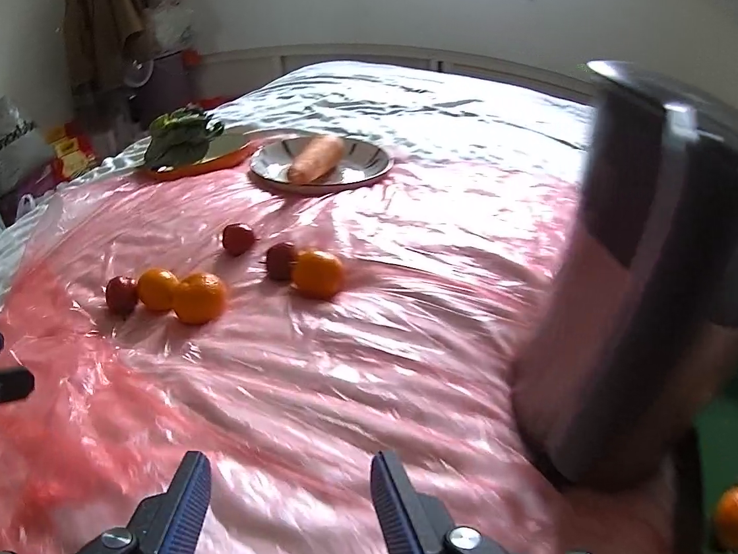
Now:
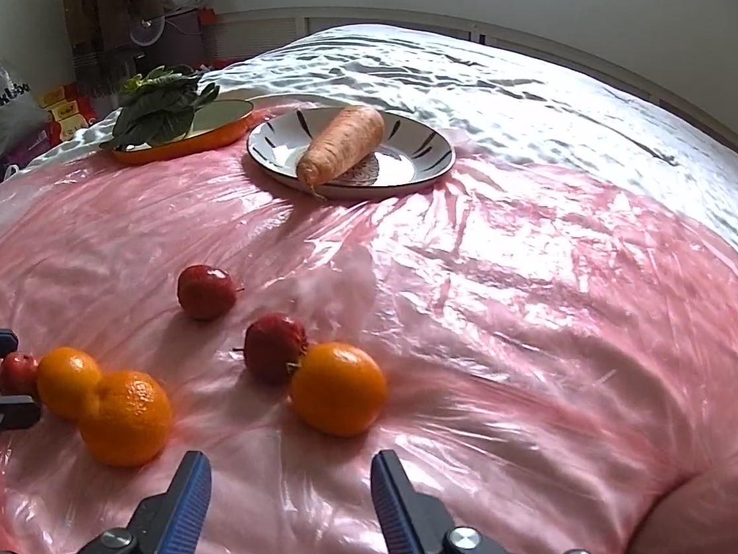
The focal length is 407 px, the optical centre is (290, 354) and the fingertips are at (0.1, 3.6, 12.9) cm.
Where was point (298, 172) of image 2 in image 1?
[287, 177]
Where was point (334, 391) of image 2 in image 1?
[316, 269]
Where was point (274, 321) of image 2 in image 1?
[281, 244]
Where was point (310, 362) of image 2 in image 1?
[302, 258]
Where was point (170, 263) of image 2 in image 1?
[213, 230]
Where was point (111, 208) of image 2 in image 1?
[164, 203]
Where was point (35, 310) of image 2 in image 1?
[124, 259]
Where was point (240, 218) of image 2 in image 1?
[253, 206]
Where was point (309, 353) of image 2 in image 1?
[301, 257]
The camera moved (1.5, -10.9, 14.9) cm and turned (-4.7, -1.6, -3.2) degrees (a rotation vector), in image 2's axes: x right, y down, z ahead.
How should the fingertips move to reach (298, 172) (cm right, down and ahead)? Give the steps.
Match in image 1: (287, 177)
Lens distortion: too large to triangulate
Estimated depth ≈ 25.9 cm
Right of the camera ≈ 0.6 cm
Down from the camera ≈ -12.5 cm
Offset = (right, down, depth) - fingertips = (0.6, -12.5, 25.9) - (0.1, 3.6, 12.9) = (0.5, -16.1, 13.0) cm
Between the fingers? no
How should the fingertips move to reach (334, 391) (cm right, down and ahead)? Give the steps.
Match in image 1: (316, 269)
Lens distortion: small
Without the rotation = (316, 269) rotated by (4.7, 1.6, 3.2) degrees = (334, 235)
Parallax in y = 235 - 391 = -156 px
Pixels from centre = 235 - 354 = -119 px
Depth = (focal length · move down - pixels from centre · move ahead) / parallax = (407 · (-10.9) - (-119) · 14.9) / (-156) = (-4436.3 - (-1773.1)) / (-156) = -2663.2 / (-156) = 17.1 cm
Right of the camera = (x - centre x) · depth / focal length = (334 - 290) · 17.1 / 407 = 1.8 cm
Down from the camera = (y - centre y) · depth / focal length = (391 - 354) · 17.1 / 407 = 1.6 cm
Offset = (right, down, depth) - fingertips = (1.8, 1.6, 17.1) - (0.1, 3.6, 12.9) = (1.7, -2.0, 4.2) cm
Between the fingers? no
